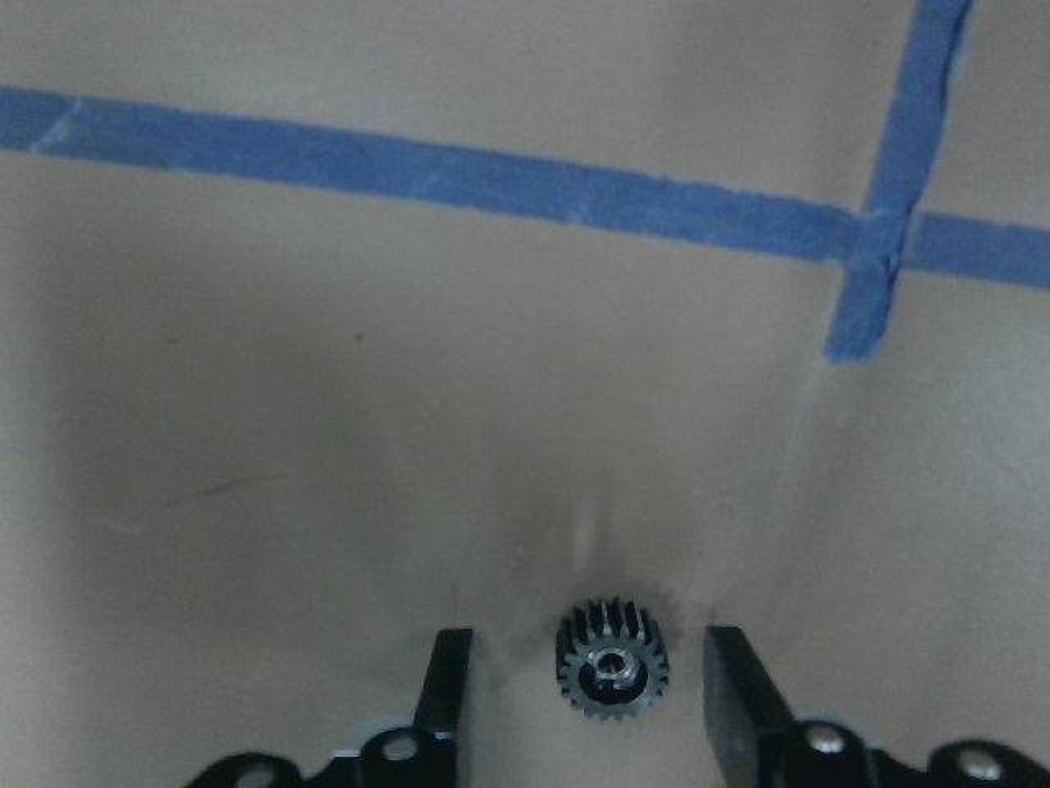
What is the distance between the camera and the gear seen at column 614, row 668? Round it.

6 inches

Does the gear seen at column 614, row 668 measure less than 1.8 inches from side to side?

yes

